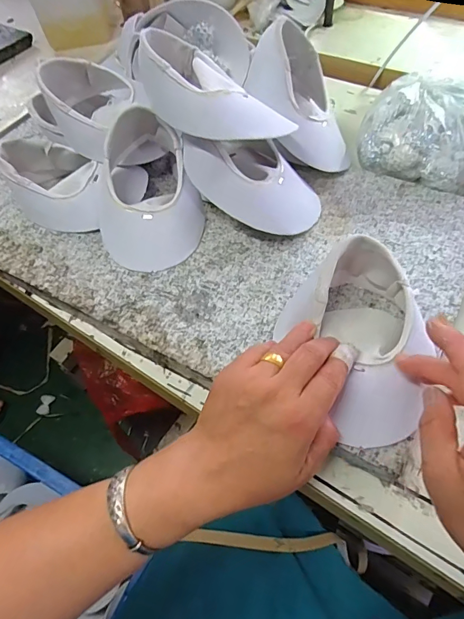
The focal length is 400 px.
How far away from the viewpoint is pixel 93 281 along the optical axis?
39.5 cm

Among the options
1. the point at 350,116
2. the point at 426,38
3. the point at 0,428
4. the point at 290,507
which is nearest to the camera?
the point at 290,507

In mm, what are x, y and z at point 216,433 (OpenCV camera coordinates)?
(-11, 84, 275)

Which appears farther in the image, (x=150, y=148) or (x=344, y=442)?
(x=150, y=148)

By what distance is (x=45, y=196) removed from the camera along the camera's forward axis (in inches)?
17.05

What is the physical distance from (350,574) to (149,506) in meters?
0.345

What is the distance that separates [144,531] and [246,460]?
0.263 ft

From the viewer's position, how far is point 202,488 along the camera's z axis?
264mm

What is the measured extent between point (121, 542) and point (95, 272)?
24.1 cm

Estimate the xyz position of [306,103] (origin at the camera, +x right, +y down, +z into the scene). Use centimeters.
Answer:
(8.1, -22.4, 43.8)

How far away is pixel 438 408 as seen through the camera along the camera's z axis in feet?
0.823

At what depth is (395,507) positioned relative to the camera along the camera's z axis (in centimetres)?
28.7

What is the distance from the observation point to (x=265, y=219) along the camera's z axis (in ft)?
1.271

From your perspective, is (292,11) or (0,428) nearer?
(292,11)

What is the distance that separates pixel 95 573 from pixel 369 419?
213 mm

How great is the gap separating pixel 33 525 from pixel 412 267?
36.4cm

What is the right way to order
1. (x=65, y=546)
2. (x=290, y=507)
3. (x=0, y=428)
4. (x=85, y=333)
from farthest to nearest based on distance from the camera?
1. (x=0, y=428)
2. (x=290, y=507)
3. (x=85, y=333)
4. (x=65, y=546)

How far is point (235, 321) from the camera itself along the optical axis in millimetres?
356

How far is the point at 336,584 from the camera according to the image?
0.452 m

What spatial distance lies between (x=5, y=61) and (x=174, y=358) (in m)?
0.654

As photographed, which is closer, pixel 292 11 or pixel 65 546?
pixel 65 546

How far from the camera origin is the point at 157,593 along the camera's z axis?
408 mm

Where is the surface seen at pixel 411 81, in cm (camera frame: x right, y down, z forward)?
(20.7, -26.2, 46.4)
